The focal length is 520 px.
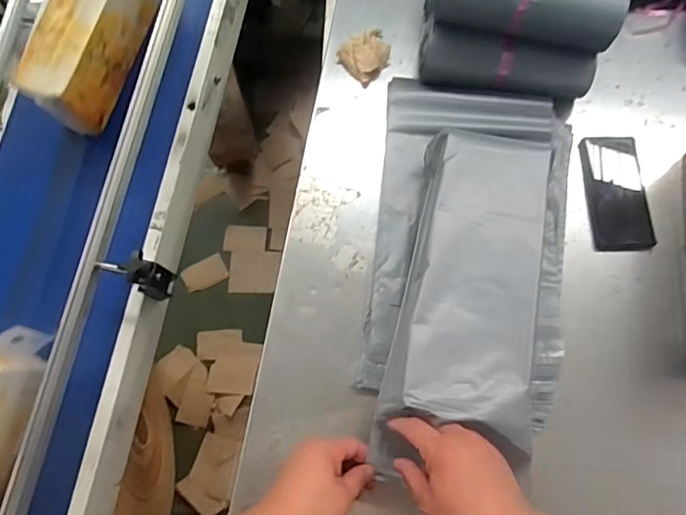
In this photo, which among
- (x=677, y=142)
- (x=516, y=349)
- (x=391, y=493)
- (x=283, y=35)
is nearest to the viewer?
(x=516, y=349)

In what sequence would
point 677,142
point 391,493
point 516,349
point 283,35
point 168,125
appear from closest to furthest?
point 516,349 < point 391,493 < point 677,142 < point 168,125 < point 283,35

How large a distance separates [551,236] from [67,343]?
2.265 ft

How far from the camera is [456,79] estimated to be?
0.757 m

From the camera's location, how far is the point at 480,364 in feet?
1.768

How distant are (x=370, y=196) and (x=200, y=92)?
425 mm

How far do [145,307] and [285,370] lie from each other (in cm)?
33.3

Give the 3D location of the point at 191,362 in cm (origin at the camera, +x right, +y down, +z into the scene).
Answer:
(-43.6, 30.0, 148.1)

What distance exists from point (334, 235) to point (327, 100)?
0.723 ft

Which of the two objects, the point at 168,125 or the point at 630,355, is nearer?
the point at 630,355

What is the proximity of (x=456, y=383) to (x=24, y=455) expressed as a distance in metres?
0.596

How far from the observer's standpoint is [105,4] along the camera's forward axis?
0.830 m

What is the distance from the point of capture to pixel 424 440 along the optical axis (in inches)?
19.68

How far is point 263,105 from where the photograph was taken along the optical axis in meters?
1.731

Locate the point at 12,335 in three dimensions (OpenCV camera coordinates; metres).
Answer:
(-0.470, 0.111, 0.734)

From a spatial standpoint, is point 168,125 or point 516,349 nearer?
point 516,349

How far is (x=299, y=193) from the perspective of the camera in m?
0.724

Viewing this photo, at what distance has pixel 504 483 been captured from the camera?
464 millimetres

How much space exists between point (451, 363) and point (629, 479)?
0.272 meters

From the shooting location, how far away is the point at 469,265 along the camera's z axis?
0.576 m

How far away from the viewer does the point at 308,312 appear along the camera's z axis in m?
0.663

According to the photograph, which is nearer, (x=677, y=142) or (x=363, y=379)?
(x=363, y=379)

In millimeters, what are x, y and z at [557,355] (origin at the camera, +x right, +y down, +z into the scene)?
(257, 117, 620)
